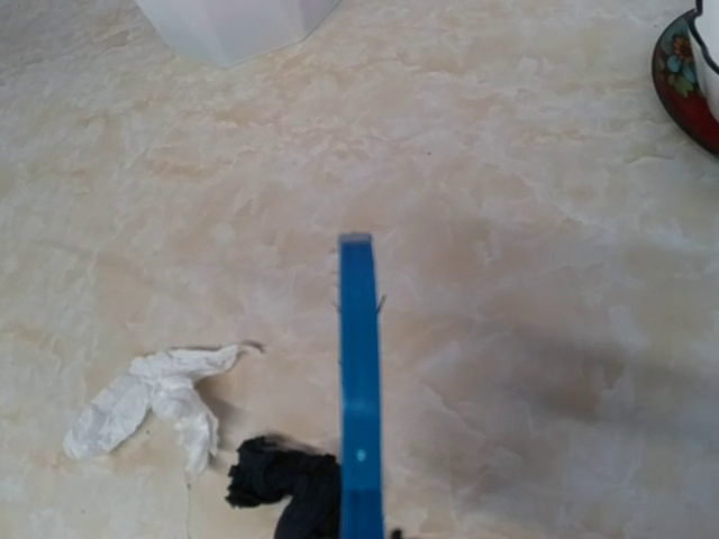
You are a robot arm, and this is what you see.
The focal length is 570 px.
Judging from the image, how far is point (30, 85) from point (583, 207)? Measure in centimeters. 50.6
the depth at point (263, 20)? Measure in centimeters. 38.9
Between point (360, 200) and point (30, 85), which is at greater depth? point (30, 85)
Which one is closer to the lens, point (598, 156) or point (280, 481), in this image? point (280, 481)
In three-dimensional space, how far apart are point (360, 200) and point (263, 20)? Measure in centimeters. 16.7
